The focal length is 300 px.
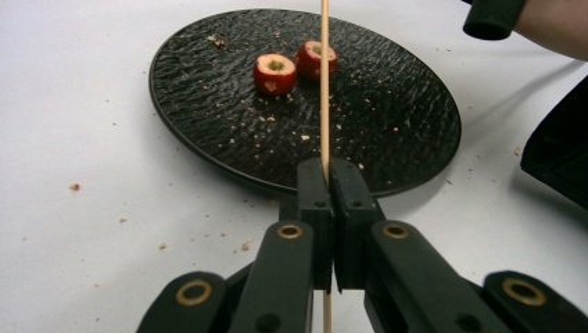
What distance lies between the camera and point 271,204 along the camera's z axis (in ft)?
0.524

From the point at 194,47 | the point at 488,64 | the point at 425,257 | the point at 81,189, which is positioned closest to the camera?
the point at 425,257

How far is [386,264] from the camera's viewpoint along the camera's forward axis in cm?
6.2

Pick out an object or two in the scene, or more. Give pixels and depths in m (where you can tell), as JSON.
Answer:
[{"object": "black round plate", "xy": [387, 131], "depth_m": 0.200}, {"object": "thin wooden skewer", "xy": [323, 89]}]

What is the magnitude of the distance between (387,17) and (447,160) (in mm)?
266

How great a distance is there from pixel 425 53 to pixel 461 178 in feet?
0.582

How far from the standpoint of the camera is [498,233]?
171 mm

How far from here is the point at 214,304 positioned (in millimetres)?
54

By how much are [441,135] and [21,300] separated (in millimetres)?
224

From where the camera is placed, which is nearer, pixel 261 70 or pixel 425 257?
pixel 425 257

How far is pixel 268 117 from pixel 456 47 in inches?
10.66

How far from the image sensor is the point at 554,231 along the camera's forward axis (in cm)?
17.9

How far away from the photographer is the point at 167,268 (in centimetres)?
13.0

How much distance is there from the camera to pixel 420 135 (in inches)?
7.66

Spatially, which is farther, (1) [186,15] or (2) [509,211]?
(1) [186,15]

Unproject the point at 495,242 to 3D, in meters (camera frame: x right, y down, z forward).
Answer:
(0.112, 0.042, 0.167)

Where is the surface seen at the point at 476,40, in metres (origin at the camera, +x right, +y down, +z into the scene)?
(0.221, -0.153, 0.363)

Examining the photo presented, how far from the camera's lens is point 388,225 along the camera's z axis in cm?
7.3
